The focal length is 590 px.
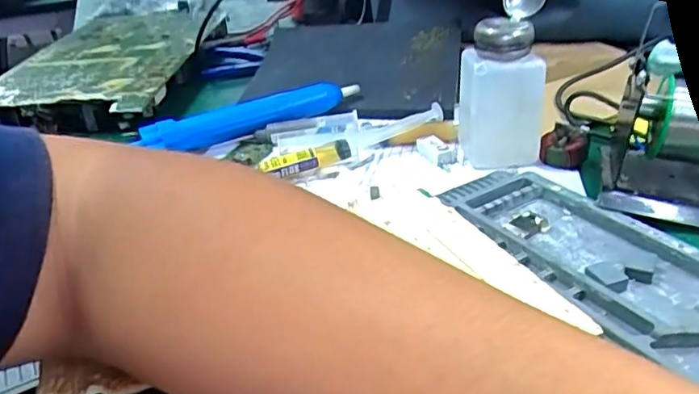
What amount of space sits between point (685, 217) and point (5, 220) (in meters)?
0.356

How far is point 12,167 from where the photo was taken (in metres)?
0.193

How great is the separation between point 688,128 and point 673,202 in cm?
4.5

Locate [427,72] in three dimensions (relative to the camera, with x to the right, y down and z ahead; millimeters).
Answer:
(82, -131, 613)

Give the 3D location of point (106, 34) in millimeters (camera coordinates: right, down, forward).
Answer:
(-326, -218, 785)

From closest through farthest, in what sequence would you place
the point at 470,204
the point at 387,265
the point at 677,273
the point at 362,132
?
the point at 387,265, the point at 677,273, the point at 470,204, the point at 362,132

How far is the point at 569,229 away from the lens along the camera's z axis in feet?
1.200

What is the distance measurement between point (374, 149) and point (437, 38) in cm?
20.9

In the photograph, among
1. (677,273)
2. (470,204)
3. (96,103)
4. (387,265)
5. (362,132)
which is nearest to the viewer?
(387,265)

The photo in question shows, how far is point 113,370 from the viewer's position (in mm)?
225

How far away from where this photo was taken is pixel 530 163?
17.44 inches

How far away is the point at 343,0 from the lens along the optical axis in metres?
0.787

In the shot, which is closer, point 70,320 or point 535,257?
point 70,320

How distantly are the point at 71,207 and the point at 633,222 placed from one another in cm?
30.2

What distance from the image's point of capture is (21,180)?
0.192 metres

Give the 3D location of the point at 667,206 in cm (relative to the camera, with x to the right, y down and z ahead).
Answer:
(19.5, 0.6, 36.0)

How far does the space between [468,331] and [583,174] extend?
12.89 inches

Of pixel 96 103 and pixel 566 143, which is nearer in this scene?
pixel 566 143

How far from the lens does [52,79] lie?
60.4 cm

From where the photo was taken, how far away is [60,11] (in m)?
1.261

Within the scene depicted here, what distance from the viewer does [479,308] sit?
159mm

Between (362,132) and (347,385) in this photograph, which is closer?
(347,385)

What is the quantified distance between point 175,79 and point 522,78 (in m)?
0.360
